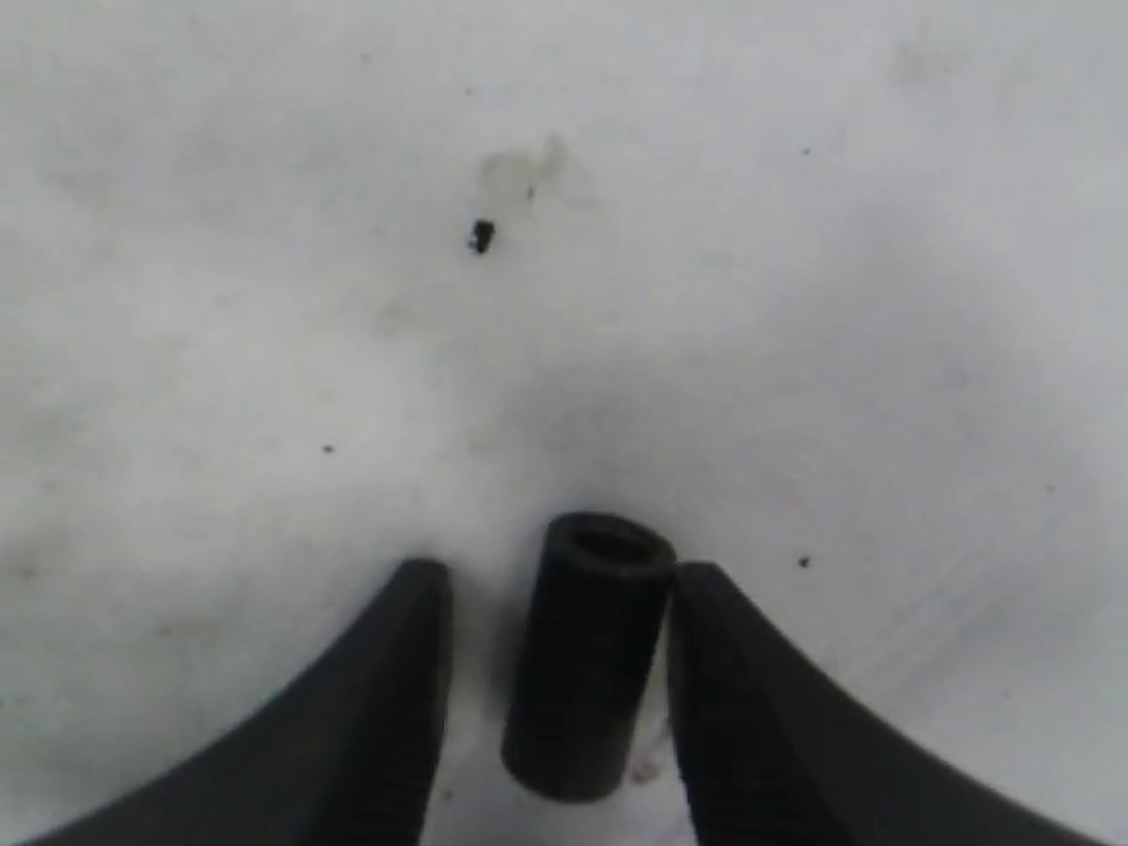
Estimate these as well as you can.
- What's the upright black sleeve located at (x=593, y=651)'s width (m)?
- 0.018 meters
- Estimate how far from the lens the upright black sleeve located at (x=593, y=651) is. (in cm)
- 11.3 centimeters
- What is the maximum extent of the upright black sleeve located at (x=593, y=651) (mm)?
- 39 millimeters
